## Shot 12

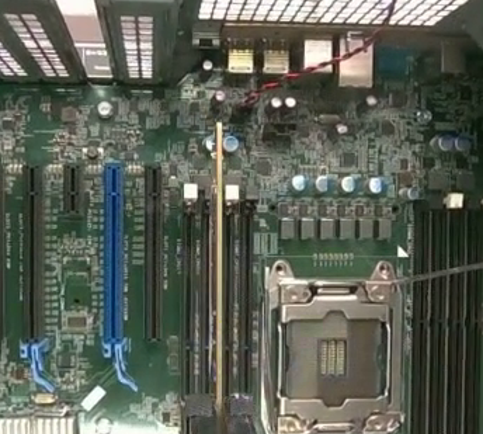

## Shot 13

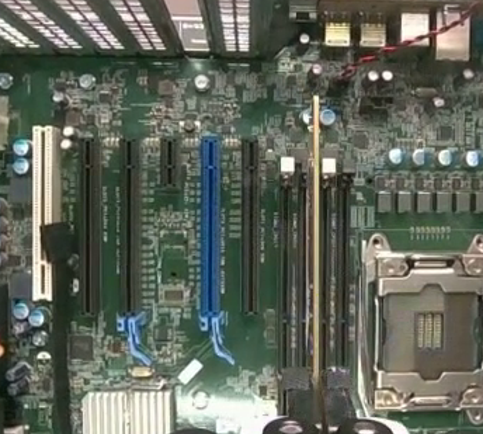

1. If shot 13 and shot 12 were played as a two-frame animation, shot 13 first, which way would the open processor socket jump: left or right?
left
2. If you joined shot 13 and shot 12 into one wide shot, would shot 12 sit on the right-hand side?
yes
